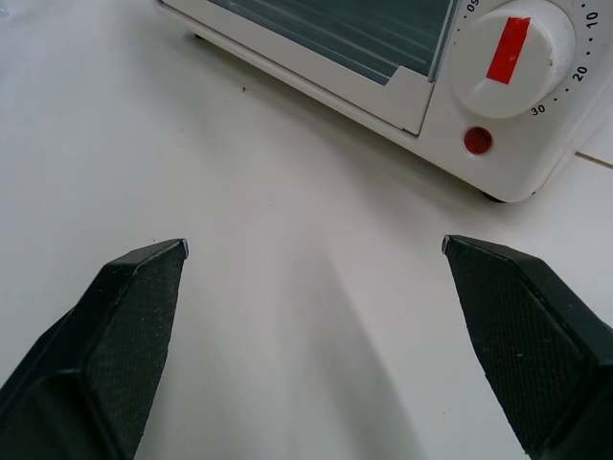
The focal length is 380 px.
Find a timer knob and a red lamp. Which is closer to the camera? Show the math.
Timer knob: at (510, 49), depth ≈ 13.1 cm
Red lamp: at (477, 141), depth ≈ 16.4 cm
Comparison: 13.1 < 16.4
Answer: timer knob
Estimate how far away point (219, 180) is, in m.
0.206
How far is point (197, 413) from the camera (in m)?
0.124
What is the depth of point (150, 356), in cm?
7.7
